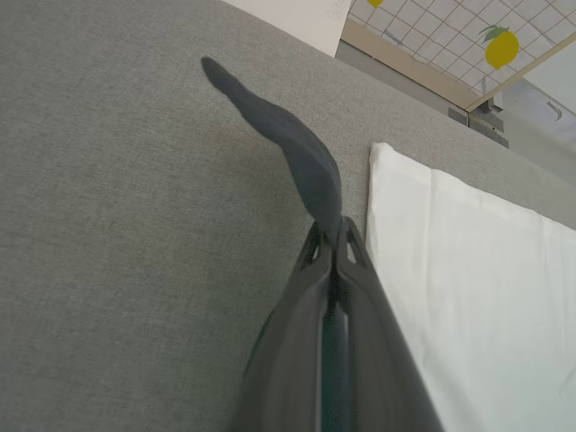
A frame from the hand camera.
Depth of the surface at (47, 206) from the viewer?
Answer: 0.168 m
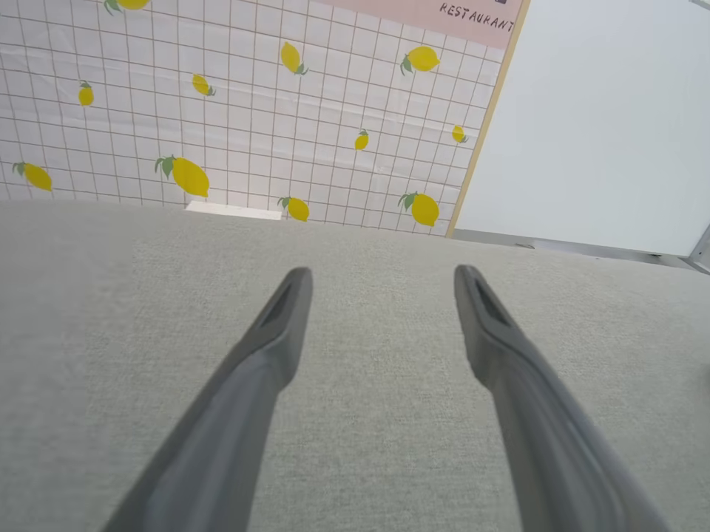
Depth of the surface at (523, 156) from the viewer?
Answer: 1.084 m
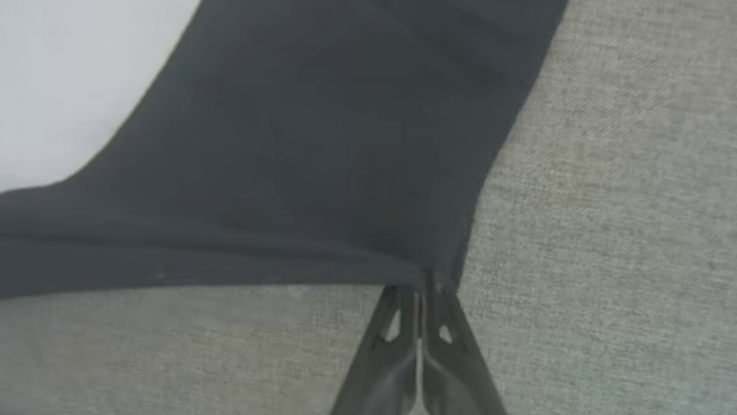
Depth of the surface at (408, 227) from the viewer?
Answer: 0.117 m
